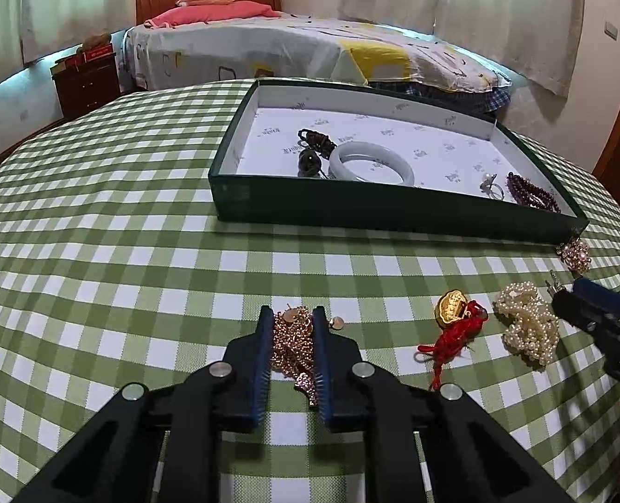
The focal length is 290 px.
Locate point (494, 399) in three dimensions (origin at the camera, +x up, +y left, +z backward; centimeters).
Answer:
(-7.5, -9.5, -10.8)

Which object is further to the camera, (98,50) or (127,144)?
(98,50)

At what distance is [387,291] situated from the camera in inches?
5.84

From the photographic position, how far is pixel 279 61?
1.721 feet

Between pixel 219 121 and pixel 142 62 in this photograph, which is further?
pixel 142 62

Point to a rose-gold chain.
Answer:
[292, 345]

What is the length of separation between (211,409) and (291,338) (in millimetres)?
64

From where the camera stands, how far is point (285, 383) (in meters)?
0.111

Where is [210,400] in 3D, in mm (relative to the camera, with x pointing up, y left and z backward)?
(-39, 25, -64)

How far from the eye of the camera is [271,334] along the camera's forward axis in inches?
3.98

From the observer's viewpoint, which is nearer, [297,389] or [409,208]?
[297,389]

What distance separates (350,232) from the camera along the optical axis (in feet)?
0.576

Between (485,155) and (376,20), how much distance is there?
6.208 ft

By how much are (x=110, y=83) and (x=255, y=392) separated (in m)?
2.142

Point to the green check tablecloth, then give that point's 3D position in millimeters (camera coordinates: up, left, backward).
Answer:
[109,271], at (-12, 116, -135)

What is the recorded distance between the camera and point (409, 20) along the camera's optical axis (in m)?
1.290

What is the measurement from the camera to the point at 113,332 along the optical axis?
0.369ft

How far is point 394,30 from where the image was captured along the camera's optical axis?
1.385 metres

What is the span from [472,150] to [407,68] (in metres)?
0.386
